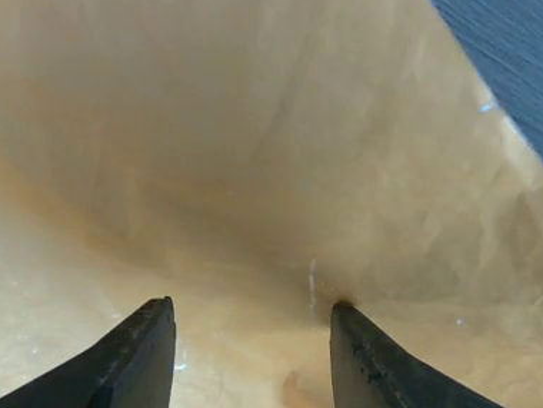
Looking at this photo, what's the depth of the point at (530, 79)?
Answer: 0.260 metres
the depth at the point at (15, 80)?
Answer: 0.156 metres
Work out how far the point at (319, 407) is from the camera's viewpoint.
Answer: 0.209 metres
depth of the point at (42, 115)
Answer: 0.160 metres
Any idea how far the point at (530, 79) is from the point at (89, 88)?
Answer: 0.185 metres
